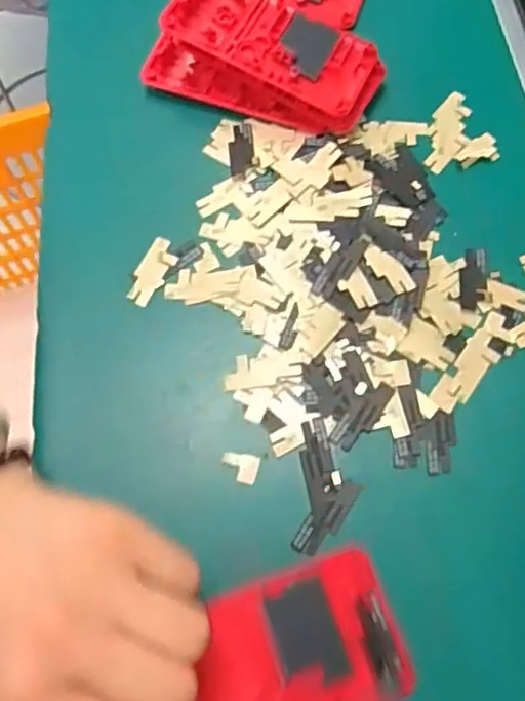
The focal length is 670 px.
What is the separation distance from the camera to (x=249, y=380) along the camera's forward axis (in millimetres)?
350

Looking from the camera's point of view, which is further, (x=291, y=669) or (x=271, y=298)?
(x=271, y=298)

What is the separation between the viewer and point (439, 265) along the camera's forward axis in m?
0.365

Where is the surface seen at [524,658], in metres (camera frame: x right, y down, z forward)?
(0.168, 0.195, 0.438)

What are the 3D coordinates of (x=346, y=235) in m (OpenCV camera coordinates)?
(0.048, -0.065, 0.372)

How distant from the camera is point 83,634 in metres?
0.227

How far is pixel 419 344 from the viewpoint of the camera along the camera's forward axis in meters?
0.349

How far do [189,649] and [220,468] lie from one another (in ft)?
0.344

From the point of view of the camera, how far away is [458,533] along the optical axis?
1.538 feet

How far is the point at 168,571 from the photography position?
0.807 feet

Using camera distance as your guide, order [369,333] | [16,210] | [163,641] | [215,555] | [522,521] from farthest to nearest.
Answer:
[16,210] → [522,521] → [369,333] → [215,555] → [163,641]

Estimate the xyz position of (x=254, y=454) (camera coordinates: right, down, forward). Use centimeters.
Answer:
(-0.3, 4.9, 33.6)

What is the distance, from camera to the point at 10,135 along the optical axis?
32.18 inches

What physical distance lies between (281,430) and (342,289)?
0.082 metres

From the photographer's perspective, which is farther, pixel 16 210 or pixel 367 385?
pixel 16 210

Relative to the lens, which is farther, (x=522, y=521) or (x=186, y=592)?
(x=522, y=521)

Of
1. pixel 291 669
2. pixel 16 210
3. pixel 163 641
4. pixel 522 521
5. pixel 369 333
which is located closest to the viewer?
pixel 163 641

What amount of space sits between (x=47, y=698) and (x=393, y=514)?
29.9cm

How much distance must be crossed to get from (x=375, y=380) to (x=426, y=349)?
0.105 feet

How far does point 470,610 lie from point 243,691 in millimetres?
238

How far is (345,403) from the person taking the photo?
34.2 centimetres

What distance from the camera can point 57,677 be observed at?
8.80 inches

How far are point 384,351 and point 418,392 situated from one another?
0.091ft
